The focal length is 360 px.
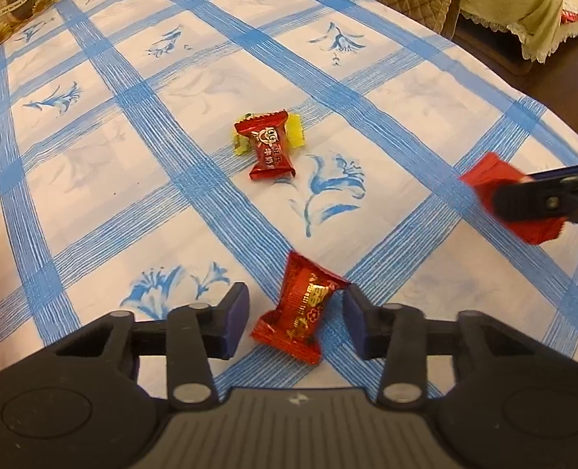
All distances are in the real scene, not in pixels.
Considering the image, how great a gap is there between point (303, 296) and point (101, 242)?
0.122 meters

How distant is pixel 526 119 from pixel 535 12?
1.554 meters

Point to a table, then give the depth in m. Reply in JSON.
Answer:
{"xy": [404, 101], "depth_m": 0.246}

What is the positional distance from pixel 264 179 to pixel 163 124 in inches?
3.50

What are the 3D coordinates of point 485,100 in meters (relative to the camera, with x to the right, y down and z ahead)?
(0.165, -0.109, 0.252)

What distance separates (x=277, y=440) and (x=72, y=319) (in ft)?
0.540

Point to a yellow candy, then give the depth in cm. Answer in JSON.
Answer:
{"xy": [296, 129], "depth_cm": 22.5}

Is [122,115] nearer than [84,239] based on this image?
No

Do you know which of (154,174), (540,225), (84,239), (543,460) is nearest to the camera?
(543,460)

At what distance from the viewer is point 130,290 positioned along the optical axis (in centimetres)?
17.7

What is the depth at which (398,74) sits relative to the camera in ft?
0.859

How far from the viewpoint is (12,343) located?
158 millimetres

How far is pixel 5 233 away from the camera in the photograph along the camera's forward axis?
19.1 centimetres

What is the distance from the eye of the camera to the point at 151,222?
0.647ft

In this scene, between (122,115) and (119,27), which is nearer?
(122,115)

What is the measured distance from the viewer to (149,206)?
0.202 metres

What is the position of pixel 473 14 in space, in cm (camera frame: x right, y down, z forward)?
(93.2, -109.2, 137.9)

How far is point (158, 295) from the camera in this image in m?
0.177

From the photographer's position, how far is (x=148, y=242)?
0.626ft
